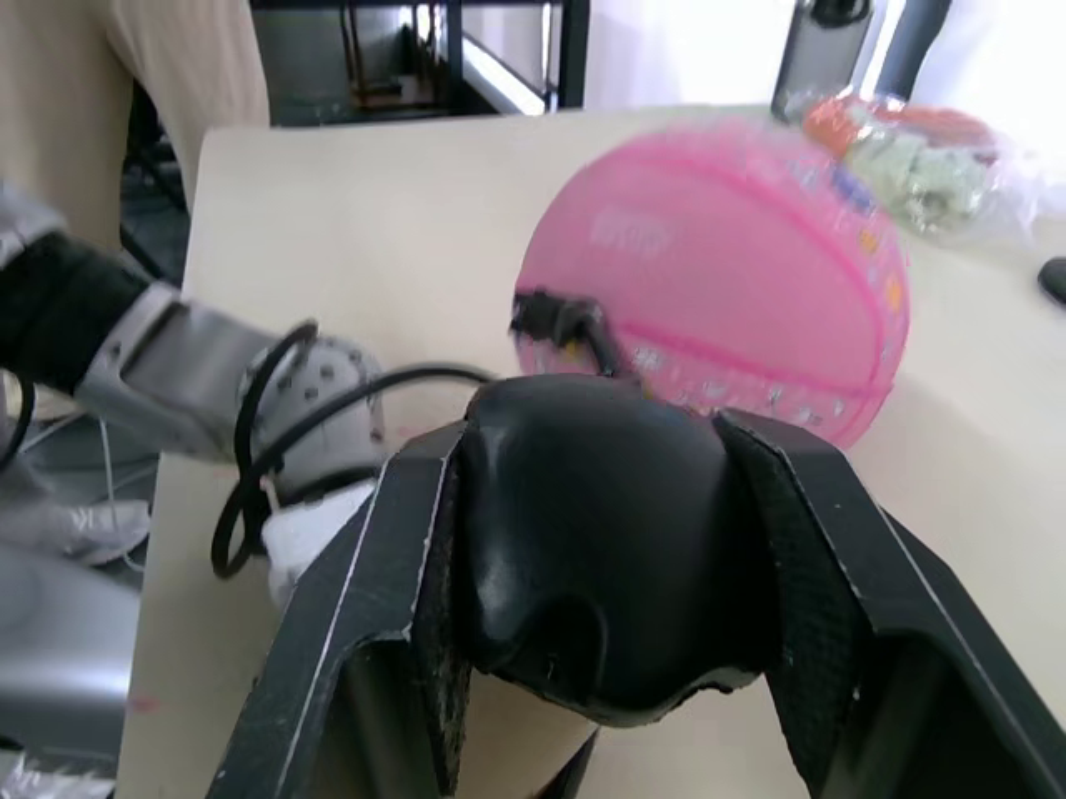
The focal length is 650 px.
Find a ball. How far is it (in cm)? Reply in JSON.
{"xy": [742, 265], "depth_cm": 23.5}
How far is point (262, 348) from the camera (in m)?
0.282
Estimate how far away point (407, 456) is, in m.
0.078
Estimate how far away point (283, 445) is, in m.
0.237
